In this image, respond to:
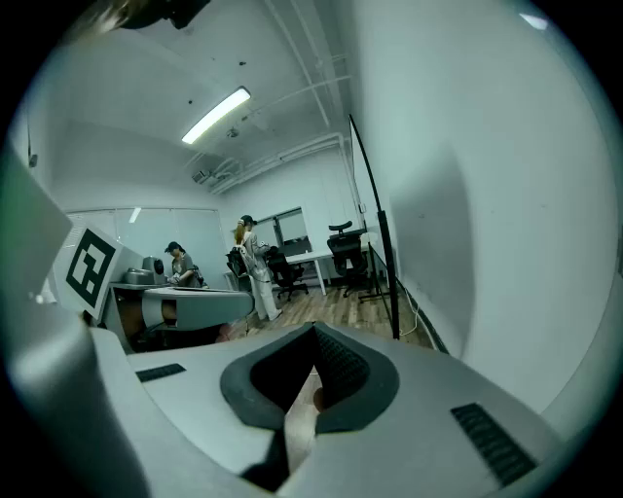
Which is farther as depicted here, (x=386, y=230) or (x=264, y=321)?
(x=264, y=321)

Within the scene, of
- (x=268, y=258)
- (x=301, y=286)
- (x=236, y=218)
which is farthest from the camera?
(x=236, y=218)

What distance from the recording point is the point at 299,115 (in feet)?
8.266

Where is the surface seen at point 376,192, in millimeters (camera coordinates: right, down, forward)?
(314, -274, 670)

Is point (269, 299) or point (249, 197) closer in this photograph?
point (269, 299)

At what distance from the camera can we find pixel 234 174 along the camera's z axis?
3.144 meters

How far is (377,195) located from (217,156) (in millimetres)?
4243

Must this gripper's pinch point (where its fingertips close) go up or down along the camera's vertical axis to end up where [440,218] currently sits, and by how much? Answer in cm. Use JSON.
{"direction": "up", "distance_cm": 24.0}

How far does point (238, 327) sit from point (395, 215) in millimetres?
2888

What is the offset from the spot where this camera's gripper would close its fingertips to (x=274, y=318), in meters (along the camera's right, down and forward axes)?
(-0.581, 1.060, 2.023)

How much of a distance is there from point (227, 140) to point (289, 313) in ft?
12.765

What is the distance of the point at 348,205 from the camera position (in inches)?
113.72

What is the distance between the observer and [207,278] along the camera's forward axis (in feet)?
9.891

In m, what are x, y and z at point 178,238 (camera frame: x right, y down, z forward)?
(-2.914, -0.187, 2.545)

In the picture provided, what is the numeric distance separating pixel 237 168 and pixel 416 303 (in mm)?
4437

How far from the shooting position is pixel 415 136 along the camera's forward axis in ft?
2.427

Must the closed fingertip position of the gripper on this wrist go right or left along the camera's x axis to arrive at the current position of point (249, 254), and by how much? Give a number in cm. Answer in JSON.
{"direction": "left", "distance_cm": 89.8}

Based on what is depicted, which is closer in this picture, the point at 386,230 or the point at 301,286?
the point at 386,230

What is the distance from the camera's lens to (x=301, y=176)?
10.138ft

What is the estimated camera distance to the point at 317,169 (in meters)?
2.983

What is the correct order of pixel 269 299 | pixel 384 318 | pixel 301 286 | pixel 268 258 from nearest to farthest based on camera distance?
pixel 384 318
pixel 269 299
pixel 268 258
pixel 301 286

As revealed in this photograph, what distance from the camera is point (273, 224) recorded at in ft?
11.577

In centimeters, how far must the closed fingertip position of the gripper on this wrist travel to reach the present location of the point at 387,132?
179.4

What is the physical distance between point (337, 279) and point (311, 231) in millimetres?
1168

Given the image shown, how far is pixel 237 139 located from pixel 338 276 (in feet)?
12.819

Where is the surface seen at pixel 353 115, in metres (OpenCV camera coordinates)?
(0.850, -2.733, 2.370)

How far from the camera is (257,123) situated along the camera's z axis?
237.3 centimetres
